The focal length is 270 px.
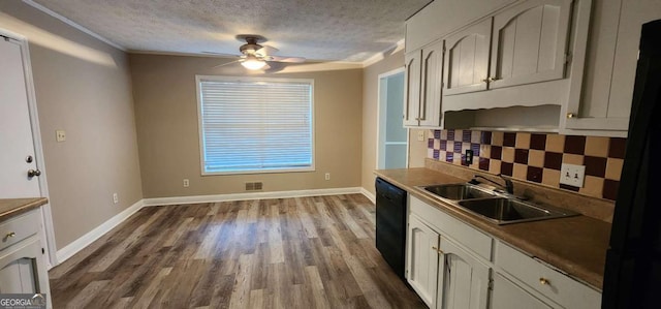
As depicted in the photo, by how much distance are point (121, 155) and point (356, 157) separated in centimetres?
360

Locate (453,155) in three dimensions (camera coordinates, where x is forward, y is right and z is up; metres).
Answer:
(2.45, 1.13, -0.01)

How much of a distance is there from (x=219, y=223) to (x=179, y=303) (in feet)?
5.24

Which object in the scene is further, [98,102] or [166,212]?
[166,212]

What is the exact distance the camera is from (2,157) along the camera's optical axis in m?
2.04

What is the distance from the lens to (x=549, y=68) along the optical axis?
126 cm

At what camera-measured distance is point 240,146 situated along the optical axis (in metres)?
4.52

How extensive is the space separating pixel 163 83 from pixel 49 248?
250 cm

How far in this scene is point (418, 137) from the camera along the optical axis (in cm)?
306

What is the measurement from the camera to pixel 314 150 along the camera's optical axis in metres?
4.75

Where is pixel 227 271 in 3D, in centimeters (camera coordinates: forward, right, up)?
(247, -95, -108)

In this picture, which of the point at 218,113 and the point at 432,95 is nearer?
the point at 432,95

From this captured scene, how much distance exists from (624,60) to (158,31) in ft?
12.3

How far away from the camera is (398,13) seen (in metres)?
2.46

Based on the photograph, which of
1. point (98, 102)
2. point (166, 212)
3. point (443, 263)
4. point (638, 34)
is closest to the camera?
point (638, 34)

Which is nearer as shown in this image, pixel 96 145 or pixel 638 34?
pixel 638 34

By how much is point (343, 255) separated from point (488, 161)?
1.62 metres

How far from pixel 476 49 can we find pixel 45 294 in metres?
2.95

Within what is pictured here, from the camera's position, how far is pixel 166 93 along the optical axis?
4066mm

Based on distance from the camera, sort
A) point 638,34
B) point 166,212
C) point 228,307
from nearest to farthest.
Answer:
point 638,34, point 228,307, point 166,212

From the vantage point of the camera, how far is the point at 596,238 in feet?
3.72

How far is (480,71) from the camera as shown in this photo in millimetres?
1690

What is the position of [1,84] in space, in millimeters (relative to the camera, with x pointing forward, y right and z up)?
(2039, -2516, 537)
